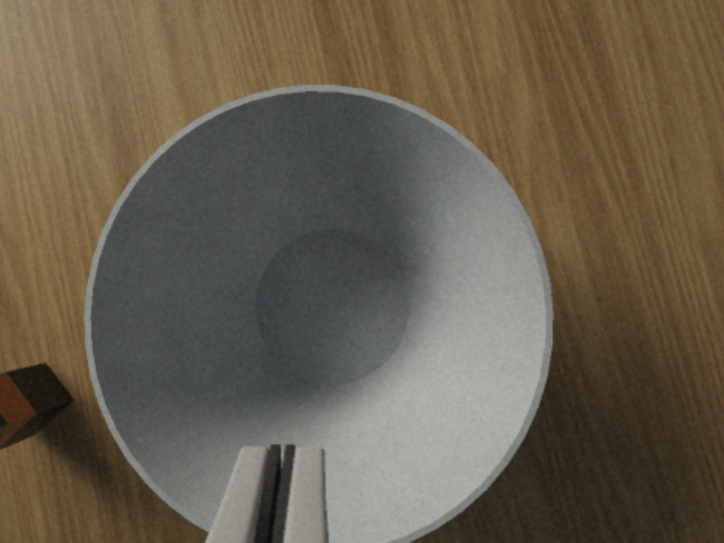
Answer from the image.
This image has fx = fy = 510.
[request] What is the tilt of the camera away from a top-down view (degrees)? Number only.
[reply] 3
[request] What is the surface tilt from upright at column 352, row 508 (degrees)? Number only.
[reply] 30
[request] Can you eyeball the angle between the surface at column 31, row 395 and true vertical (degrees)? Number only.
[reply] 0
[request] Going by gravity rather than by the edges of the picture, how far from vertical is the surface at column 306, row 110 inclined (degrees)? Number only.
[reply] 29
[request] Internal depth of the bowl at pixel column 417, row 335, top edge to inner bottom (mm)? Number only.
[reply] 63
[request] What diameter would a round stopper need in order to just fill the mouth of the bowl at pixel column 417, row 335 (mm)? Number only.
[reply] 140
